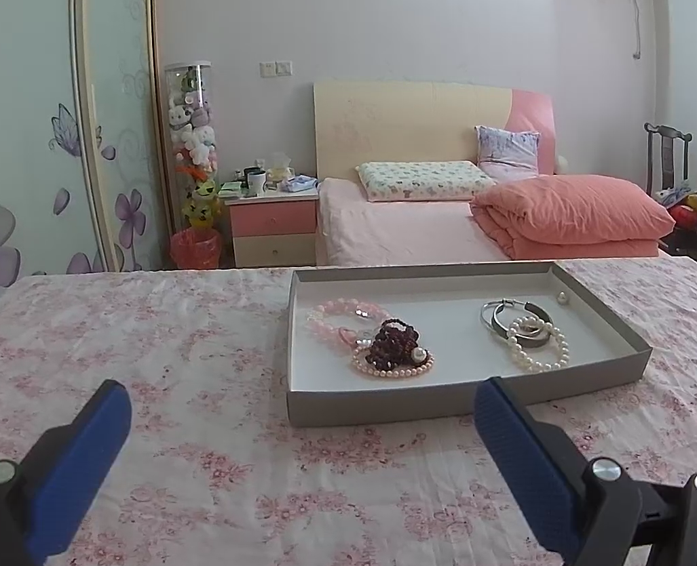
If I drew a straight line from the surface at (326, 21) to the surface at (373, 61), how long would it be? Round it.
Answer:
about 0.4 meters
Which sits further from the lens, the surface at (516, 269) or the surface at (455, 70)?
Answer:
the surface at (455, 70)
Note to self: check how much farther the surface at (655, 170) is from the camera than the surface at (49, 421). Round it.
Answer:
about 1.8 meters
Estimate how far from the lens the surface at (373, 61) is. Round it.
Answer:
about 2.1 meters
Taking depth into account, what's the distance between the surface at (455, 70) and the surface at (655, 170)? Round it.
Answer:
about 1.5 meters
